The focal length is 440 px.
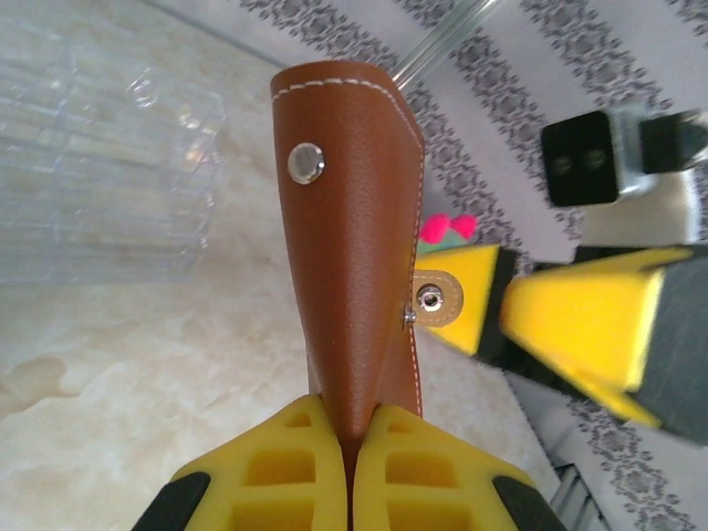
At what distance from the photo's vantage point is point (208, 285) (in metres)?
0.351

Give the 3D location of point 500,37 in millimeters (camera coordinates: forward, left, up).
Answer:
(733, -261, 394)

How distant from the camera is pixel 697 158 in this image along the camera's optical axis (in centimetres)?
17.6

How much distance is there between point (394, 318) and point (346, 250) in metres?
0.018

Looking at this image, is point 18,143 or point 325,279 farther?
point 18,143

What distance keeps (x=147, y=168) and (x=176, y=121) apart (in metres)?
0.084

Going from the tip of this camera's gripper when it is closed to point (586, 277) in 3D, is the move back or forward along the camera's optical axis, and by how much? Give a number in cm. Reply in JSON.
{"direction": "forward", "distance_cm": 2.6}

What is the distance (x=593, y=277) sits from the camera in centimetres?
11.9

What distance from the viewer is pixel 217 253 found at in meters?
0.375

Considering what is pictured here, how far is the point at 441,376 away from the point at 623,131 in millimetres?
400

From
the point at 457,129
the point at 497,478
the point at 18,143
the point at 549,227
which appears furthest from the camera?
the point at 457,129

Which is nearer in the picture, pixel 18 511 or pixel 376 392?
pixel 376 392

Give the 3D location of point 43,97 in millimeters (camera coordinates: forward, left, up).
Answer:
(331, 233, 132)

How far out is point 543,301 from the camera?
12.3cm

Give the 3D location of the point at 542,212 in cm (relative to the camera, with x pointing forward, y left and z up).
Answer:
(68.9, -31.2, 8.9)

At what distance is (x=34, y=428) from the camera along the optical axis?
22.3 centimetres

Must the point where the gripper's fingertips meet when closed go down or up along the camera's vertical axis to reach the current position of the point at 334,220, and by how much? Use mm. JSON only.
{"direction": "up", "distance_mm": 42}

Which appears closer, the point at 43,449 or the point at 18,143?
the point at 43,449

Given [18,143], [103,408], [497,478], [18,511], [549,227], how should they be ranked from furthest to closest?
[549,227] > [18,143] > [103,408] > [18,511] > [497,478]

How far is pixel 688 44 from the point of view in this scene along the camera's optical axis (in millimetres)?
573

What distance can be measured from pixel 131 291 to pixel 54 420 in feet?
0.315

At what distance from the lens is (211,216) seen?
0.395m

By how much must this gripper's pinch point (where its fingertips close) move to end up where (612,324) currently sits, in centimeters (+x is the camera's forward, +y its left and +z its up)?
(2.2, -7.0, 1.9)

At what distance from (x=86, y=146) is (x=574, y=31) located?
69.6 cm

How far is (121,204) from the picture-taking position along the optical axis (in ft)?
1.088

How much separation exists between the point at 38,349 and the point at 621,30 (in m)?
0.787

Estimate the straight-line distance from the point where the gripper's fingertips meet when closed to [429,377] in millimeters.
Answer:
436
